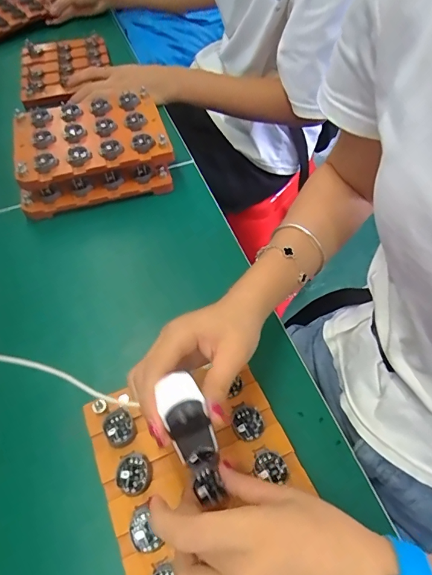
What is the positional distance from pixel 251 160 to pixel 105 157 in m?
0.352

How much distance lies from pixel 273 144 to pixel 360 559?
67.5 centimetres

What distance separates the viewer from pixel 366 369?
395mm

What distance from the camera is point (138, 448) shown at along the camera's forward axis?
339mm

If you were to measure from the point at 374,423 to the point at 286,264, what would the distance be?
0.565 feet

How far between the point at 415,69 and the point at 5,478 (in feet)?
1.365

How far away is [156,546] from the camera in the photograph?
29.7cm

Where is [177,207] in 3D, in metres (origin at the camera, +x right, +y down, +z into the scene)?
(-0.053, -0.109, 0.559)

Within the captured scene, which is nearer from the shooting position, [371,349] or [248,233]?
[371,349]

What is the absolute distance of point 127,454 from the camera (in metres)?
0.336

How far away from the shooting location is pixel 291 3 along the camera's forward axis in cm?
56.4

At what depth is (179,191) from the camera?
563mm

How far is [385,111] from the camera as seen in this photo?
267mm

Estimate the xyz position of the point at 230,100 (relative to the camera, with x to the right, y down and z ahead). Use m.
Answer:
(0.025, -0.311, 0.682)

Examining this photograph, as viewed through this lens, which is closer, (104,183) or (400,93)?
(400,93)

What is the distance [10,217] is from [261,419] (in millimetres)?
391

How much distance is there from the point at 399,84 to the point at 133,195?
0.356m

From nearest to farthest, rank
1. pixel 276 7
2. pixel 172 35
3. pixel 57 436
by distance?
1. pixel 57 436
2. pixel 276 7
3. pixel 172 35

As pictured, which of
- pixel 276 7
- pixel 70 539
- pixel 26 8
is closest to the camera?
pixel 70 539

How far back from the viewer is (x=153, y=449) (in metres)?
0.338

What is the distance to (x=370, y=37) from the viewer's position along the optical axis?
258mm

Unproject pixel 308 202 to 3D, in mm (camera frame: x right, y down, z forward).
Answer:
(88, -81, 391)

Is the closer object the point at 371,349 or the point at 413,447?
the point at 413,447
